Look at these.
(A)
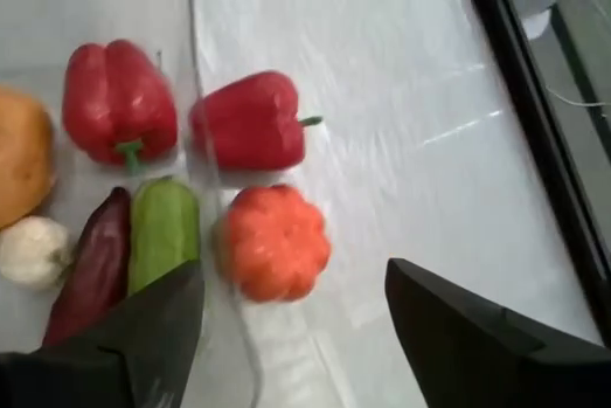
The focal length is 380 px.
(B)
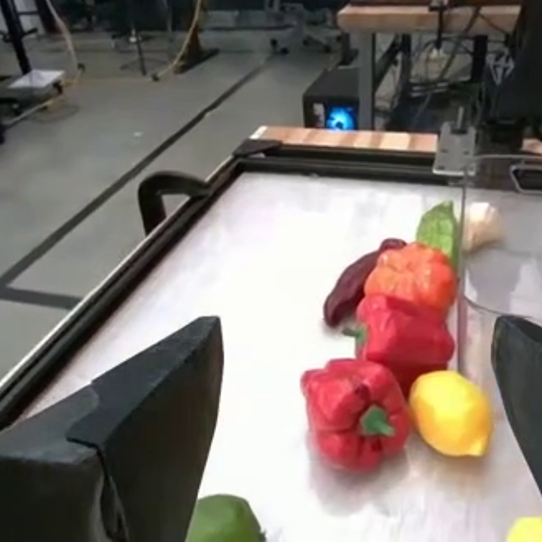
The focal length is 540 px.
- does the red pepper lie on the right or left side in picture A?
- Left.
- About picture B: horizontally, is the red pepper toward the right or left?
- Right.
